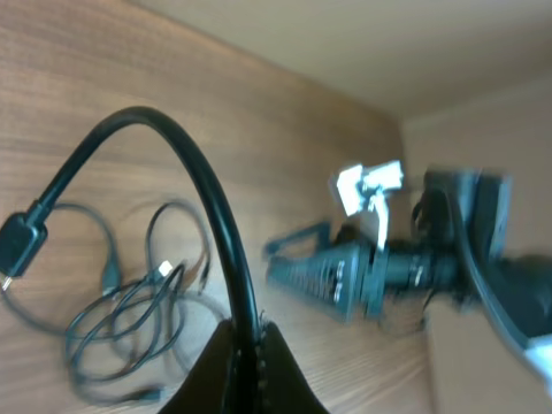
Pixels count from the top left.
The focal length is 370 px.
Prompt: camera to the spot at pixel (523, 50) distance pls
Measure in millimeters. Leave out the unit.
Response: 732

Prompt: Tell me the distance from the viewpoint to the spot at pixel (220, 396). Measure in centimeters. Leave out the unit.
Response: 5.9

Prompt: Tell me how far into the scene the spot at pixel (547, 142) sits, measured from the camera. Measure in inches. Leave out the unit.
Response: 32.3

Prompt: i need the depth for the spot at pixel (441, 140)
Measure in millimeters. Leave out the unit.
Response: 969

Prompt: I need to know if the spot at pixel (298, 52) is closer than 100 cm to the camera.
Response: yes

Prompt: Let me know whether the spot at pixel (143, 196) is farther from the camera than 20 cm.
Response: yes

